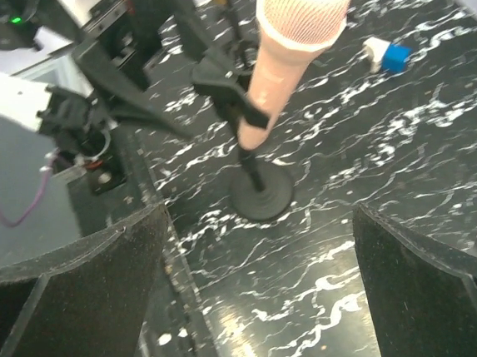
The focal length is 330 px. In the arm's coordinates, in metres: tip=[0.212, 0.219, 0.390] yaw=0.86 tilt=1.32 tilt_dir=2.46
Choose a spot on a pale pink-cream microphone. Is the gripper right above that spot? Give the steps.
Pale pink-cream microphone: at (303, 3)
Where the gripper would land: (296, 291)
Error right in the image ≈ 0.027 m
Error up in the image ≈ 0.090 m
Image right, in the arm's axes = (cos(yaw), sin(yaw)) = (cos(0.86), sin(0.86)) = (0.652, 0.758)
Image up, in the arm's axes = (-sin(yaw), cos(yaw)) = (-0.758, 0.652)
Move = error right × image right + error up × image up = 0.027 × (0.652, 0.758) + 0.090 × (-0.758, 0.652) = (-0.051, 0.079) m
New position = tip + move = (0.212, 0.219) + (-0.051, 0.079) = (0.161, 0.298) m
Distance to move = √((-0.051)² + 0.079²) = 0.094 m
Lined up (within 0.02 m)? 0.094 ≥ 0.02, so no
